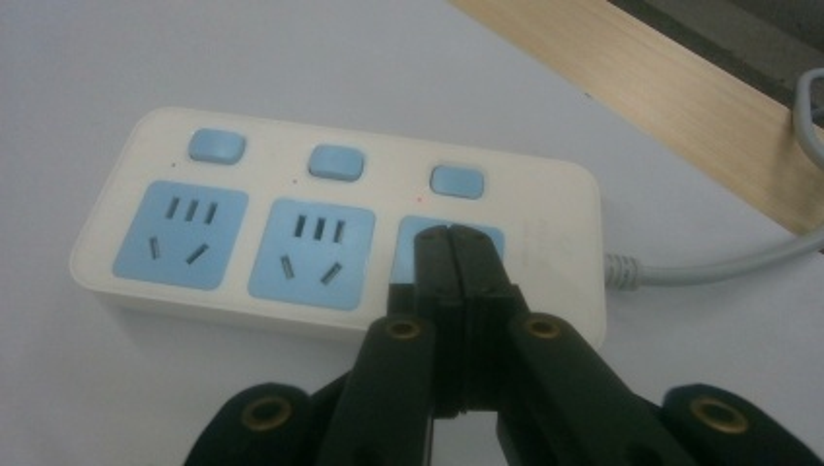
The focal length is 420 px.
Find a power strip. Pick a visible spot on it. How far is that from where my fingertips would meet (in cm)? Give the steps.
Where the fingertips would meet: at (444, 257), depth ≈ 11.2 cm
Power strip: at (259, 216), depth ≈ 13.7 cm
Ahead = object depth - fingertip depth = 13.7 - 11.2 = 2.5 cm
Right of the fingertips ≈ -5.8 cm
Down from the fingertips ≈ -1.2 cm
Distance = √(ahead² + right² + down²) = √(2.5² + (-5.8)² + (-1.2)²) = 6.4 cm
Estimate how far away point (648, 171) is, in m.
0.191
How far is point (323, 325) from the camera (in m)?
0.126
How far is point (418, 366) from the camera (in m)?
0.064
